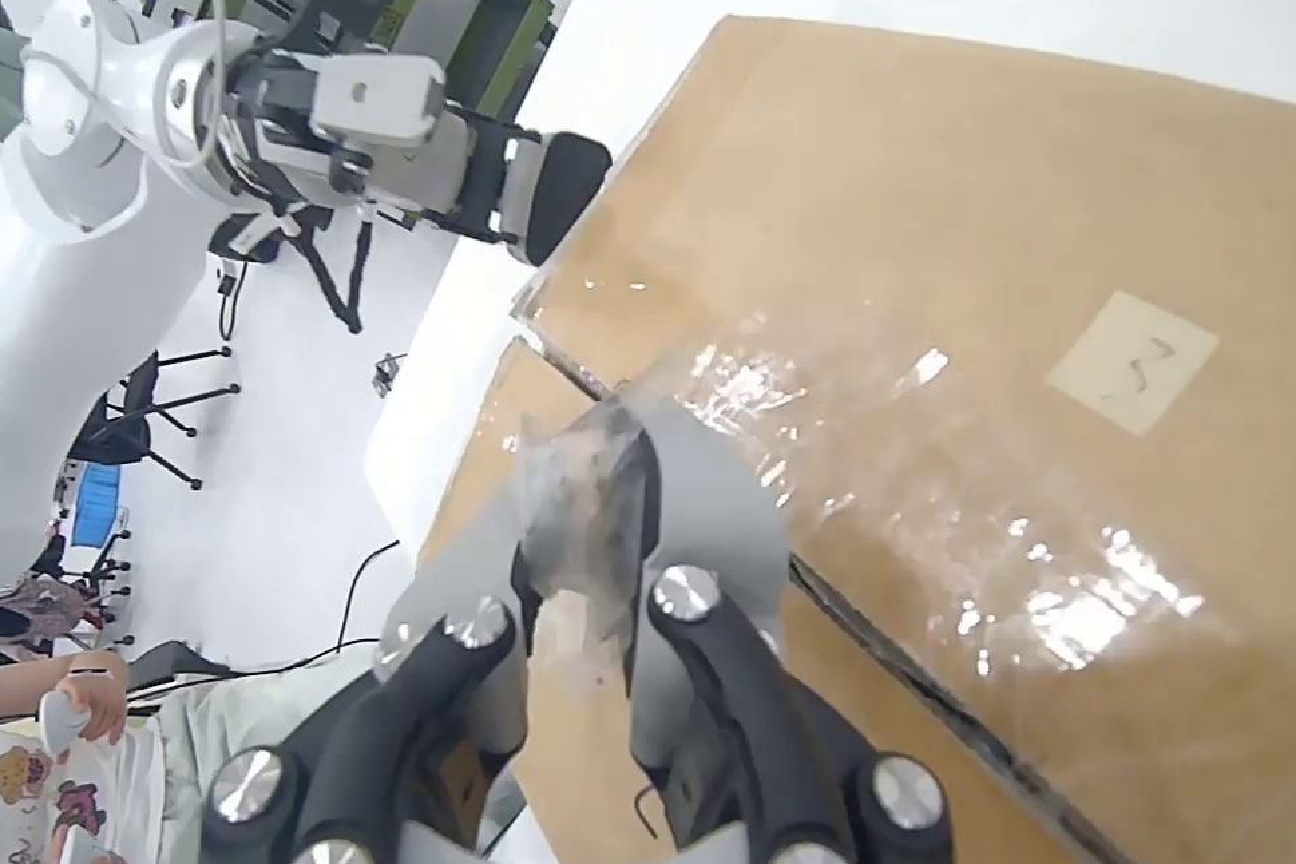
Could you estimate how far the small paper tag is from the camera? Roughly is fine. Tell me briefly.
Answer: Approximately 11 centimeters.
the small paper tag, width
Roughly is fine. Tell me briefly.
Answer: 2 centimeters, roughly.
